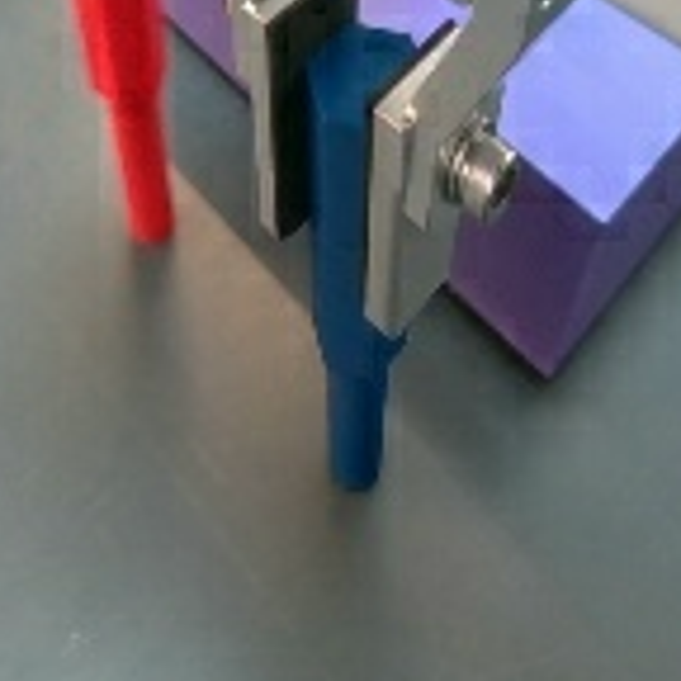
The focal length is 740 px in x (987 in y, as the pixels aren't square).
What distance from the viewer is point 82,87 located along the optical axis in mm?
277

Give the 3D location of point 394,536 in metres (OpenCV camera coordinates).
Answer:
(0.015, 0.040, 0.200)

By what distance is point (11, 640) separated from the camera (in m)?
0.180

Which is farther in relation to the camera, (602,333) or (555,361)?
(602,333)

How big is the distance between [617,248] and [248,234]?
0.115m

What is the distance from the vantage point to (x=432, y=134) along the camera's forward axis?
0.386ft

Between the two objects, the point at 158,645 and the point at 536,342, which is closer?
the point at 158,645

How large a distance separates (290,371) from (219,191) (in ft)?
0.204

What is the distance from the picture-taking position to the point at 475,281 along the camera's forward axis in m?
0.224

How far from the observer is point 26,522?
7.67 inches

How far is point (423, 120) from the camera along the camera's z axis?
0.389 ft

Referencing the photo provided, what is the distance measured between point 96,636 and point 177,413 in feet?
0.174

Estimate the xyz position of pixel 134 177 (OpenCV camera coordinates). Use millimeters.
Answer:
(-63, -37, 225)

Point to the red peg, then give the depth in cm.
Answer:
(101, 26), 18.9 cm

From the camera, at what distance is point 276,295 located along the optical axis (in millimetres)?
236

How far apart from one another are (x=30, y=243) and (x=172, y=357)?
0.061m

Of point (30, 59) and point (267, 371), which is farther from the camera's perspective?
point (30, 59)

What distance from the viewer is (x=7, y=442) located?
0.675 ft
